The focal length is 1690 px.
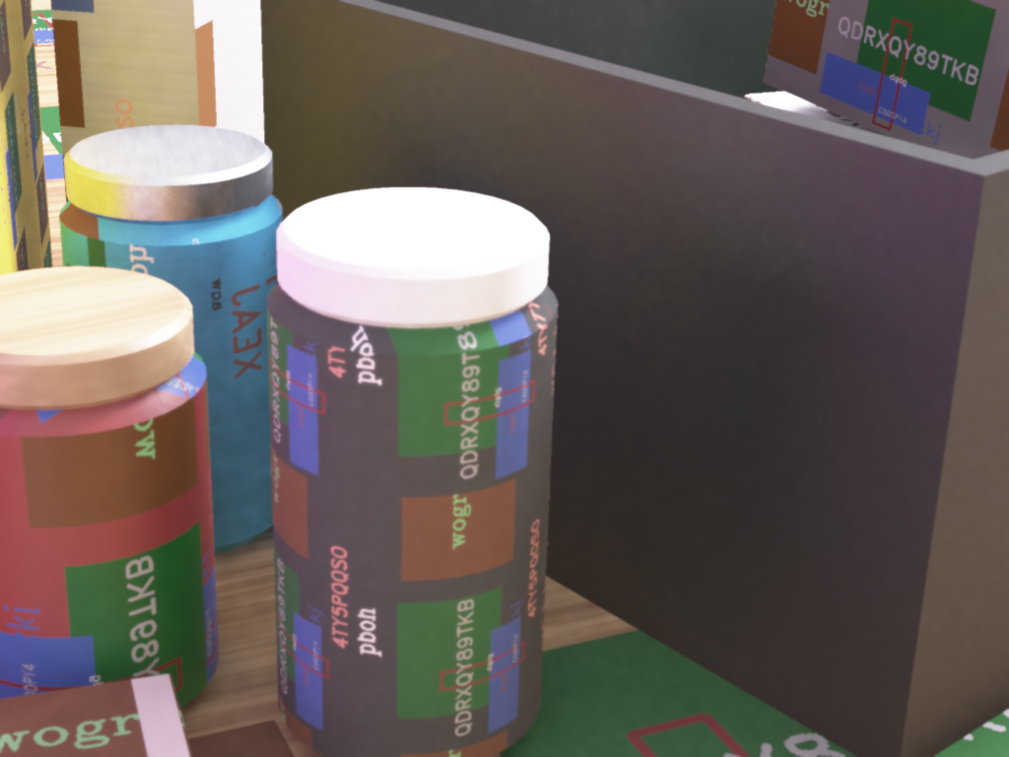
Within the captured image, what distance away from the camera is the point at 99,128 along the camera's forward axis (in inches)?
25.93

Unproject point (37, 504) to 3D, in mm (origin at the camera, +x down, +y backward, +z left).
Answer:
(32, -428, 118)

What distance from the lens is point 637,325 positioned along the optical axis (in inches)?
19.43

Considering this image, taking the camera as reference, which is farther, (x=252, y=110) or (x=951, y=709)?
(x=252, y=110)

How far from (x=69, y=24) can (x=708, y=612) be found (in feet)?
1.11

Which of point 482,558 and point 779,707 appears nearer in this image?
point 482,558

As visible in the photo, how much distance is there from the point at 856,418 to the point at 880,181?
6.3 centimetres

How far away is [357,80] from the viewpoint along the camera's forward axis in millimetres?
568

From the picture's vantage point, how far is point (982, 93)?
59.8 cm

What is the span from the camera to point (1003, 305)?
41.7 centimetres

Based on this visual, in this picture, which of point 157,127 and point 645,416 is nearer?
point 645,416

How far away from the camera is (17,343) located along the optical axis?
1.388ft

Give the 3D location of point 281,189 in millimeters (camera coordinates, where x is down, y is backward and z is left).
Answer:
(-69, -619, 82)

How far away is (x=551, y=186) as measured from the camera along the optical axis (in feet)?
1.66

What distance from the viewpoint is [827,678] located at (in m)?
0.47

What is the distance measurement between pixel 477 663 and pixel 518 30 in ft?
1.04

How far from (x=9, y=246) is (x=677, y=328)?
275 mm
